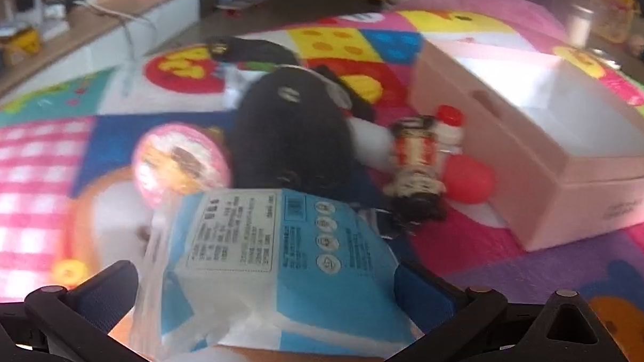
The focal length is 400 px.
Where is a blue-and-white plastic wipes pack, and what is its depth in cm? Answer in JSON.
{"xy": [278, 270], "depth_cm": 11.7}
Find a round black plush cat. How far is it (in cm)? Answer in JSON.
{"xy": [289, 135], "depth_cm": 19.8}
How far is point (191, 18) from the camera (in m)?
2.211
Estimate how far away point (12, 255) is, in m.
0.188
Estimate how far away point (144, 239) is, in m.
0.209
